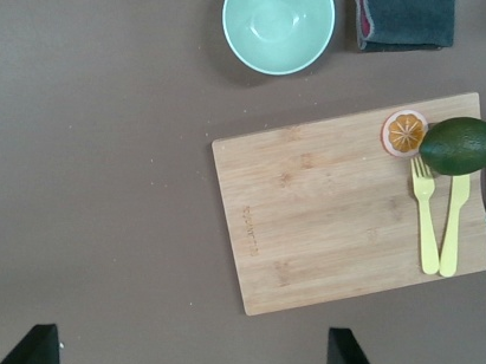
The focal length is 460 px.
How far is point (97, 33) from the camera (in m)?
0.538
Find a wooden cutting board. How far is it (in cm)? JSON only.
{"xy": [323, 218], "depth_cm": 57.9}
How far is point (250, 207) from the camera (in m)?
0.573
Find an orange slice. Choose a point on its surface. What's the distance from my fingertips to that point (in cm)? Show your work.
Where the fingertips would meet: pixel (197, 338), depth ≈ 16.4 cm
Orange slice: pixel (405, 129), depth ≈ 55.1 cm
Ahead = object depth − fingertip depth = 55.1 − 16.4 = 38.7 cm
Right of the fingertips ≈ 22.5 cm
Down from the fingertips ≈ -11.1 cm
Straight-line distance = √(ahead² + right² + down²) = √(38.7² + 22.5² + (-11.1)²) = 46.1 cm
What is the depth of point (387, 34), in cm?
51.1
